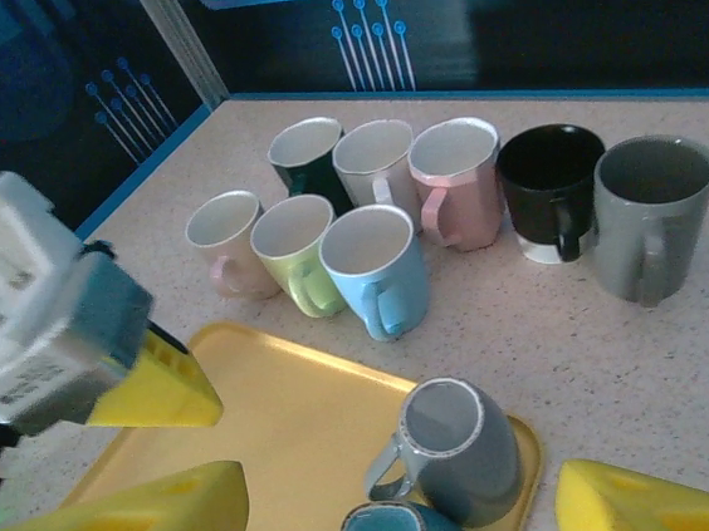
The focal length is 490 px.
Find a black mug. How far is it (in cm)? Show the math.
Position in the image: (546, 165)
Endpoints: (533, 259), (555, 124)
Apparent span = √((555 − 533)² + (259 − 124)²) = 137 px
Real span ≈ 12.2 cm
Distance from the camera = focal length × real span ÷ apparent span = 490 × 12.2 ÷ 137 = 43.6 cm
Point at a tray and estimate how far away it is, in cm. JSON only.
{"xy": [308, 419], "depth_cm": 43.6}
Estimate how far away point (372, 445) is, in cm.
40.5
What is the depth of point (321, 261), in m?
0.437
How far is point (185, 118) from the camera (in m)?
0.928
